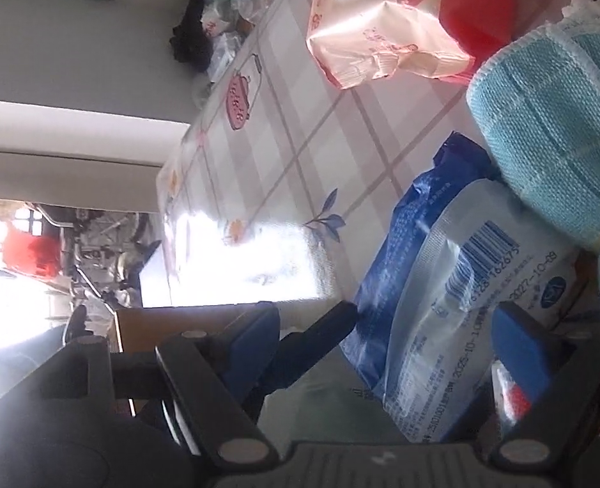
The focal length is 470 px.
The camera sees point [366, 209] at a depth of 283 mm.
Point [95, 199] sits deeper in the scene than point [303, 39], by 1327 mm.
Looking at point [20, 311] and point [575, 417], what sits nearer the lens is point [575, 417].
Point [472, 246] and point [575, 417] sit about 114 mm from each other.
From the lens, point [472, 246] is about 167 mm away.
